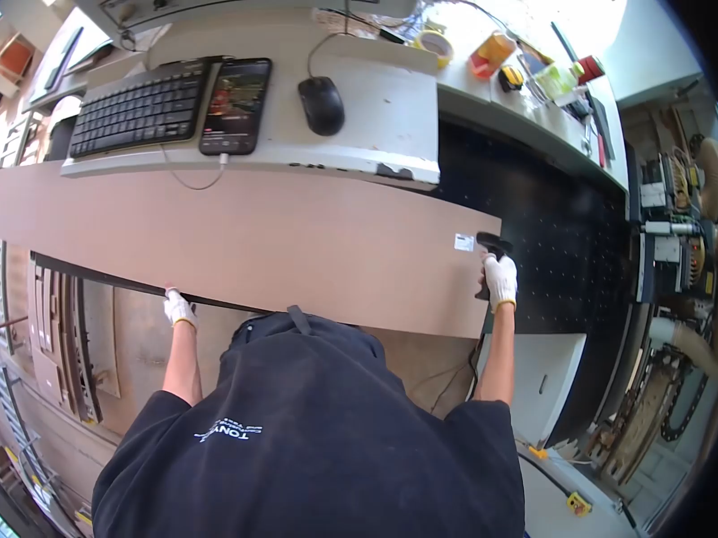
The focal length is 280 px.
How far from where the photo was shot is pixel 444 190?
2.303 feet

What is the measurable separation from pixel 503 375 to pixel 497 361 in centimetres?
3.1

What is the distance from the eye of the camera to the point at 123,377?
132.6 cm

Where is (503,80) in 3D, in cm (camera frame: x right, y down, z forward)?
(38.2, -46.6, 50.7)

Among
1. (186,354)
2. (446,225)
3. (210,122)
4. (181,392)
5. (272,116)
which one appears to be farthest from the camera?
(446,225)

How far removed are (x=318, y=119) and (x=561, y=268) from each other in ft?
3.086

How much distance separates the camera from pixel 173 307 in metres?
0.546

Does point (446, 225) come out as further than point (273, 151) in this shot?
Yes

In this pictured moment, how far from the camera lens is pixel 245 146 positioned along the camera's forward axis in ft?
0.988

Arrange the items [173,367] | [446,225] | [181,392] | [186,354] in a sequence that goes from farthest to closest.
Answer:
[446,225]
[186,354]
[173,367]
[181,392]

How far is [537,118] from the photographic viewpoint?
0.556 m

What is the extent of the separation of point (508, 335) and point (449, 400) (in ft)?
4.652

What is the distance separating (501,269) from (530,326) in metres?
0.430

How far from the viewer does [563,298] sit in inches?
31.94

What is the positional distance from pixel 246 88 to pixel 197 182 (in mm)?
148

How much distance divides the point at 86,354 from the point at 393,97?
6.608 feet

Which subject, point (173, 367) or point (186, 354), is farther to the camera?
point (186, 354)

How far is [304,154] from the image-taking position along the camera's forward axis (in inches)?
12.80

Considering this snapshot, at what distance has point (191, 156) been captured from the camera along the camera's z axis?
290 millimetres

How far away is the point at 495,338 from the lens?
500 millimetres

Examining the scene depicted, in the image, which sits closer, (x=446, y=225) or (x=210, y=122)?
(x=210, y=122)

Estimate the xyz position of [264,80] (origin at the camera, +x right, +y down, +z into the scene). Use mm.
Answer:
(-121, -261, 300)

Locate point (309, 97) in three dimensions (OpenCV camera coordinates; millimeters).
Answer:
(-57, -221, 303)
